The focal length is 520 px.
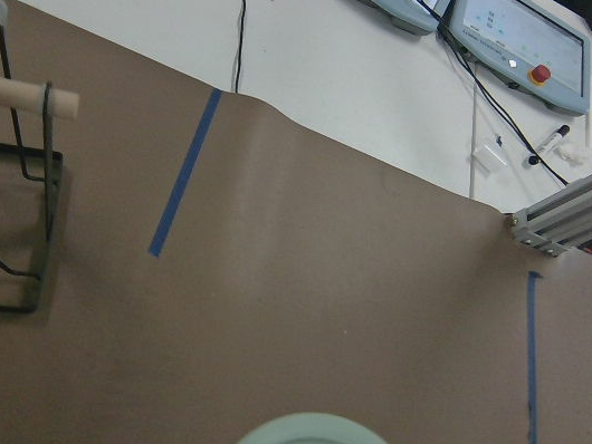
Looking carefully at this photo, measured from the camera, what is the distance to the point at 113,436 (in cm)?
36.2

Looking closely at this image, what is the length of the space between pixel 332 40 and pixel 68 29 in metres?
0.420

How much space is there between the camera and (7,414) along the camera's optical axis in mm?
341

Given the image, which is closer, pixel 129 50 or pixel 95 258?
pixel 95 258

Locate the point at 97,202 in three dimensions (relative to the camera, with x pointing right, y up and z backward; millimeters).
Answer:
(-164, 16, -424)

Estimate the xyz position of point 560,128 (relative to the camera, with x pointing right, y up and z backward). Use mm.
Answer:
(457, 162, -913)

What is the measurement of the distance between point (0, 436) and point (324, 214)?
0.320 meters

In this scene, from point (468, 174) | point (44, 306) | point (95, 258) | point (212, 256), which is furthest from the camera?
point (468, 174)

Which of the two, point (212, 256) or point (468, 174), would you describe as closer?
point (212, 256)

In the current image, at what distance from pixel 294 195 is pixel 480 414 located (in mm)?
268

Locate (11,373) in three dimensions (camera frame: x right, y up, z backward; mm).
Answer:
(-195, -104, -351)

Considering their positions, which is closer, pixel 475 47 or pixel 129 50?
pixel 129 50

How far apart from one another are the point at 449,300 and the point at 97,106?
1.270ft

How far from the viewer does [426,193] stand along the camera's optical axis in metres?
0.580

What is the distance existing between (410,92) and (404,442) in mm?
536

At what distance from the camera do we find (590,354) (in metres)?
0.583

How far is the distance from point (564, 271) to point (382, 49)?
0.428m

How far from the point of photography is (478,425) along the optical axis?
1.601ft

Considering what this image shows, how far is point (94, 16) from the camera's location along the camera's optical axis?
2.049 ft

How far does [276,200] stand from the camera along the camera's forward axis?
0.497 m

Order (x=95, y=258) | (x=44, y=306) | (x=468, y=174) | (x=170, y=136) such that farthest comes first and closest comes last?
1. (x=468, y=174)
2. (x=170, y=136)
3. (x=95, y=258)
4. (x=44, y=306)

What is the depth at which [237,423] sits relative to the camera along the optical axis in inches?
15.76

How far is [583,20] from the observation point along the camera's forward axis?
44.80 inches
